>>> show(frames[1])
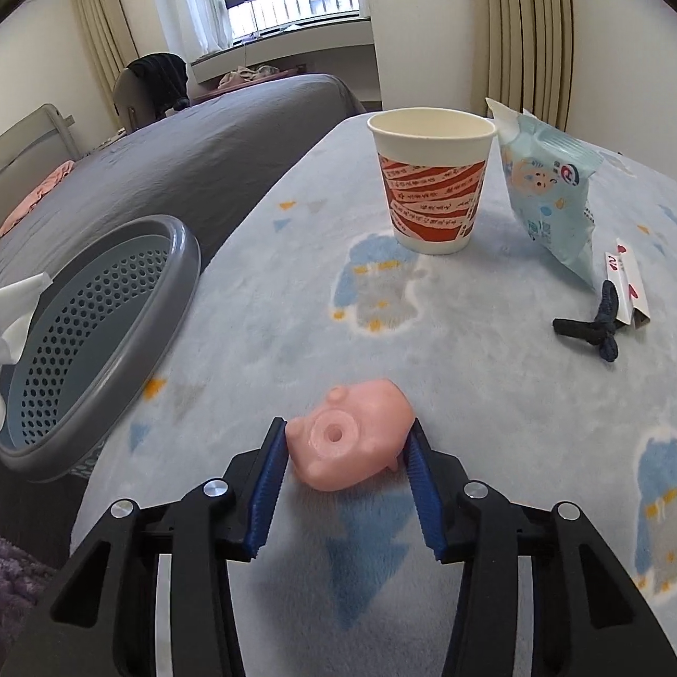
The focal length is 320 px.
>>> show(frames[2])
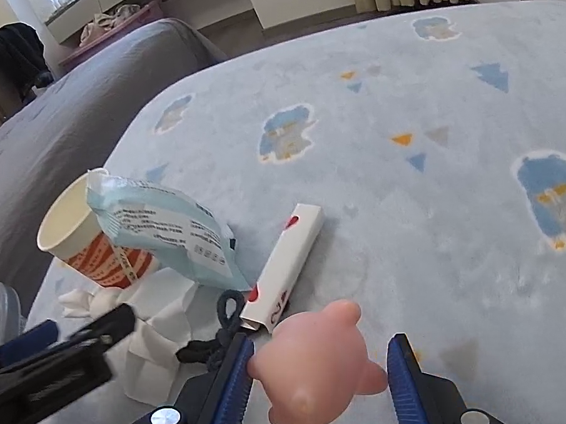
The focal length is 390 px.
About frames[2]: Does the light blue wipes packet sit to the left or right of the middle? Left
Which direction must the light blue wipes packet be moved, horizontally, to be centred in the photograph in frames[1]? Left
